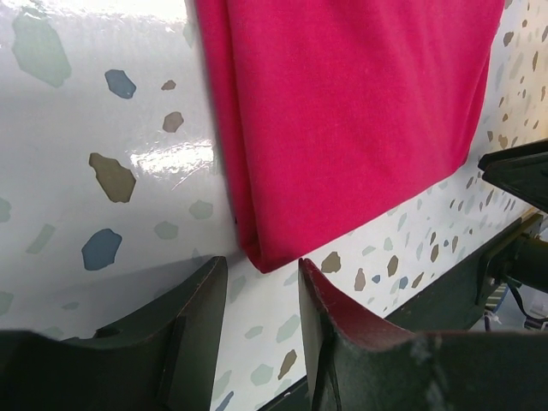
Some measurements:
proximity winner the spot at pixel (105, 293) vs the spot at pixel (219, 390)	the spot at pixel (105, 293)
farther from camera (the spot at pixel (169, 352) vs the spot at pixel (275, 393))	the spot at pixel (275, 393)
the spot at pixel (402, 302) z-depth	11.4in
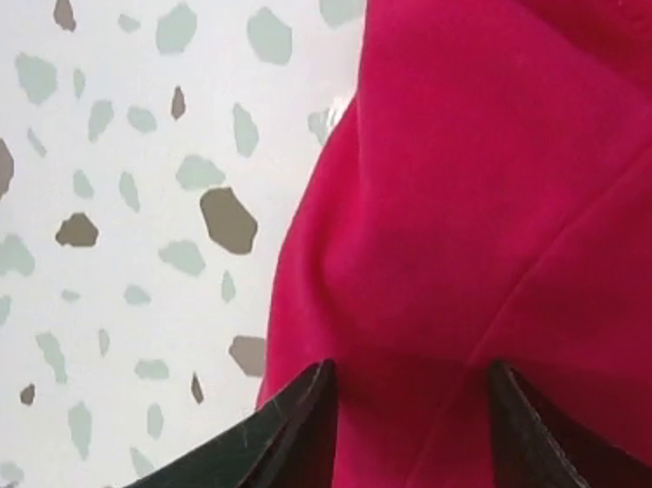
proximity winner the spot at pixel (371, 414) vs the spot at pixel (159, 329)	the spot at pixel (371, 414)
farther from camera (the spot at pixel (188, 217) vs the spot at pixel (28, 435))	the spot at pixel (28, 435)
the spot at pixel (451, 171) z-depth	5.5in
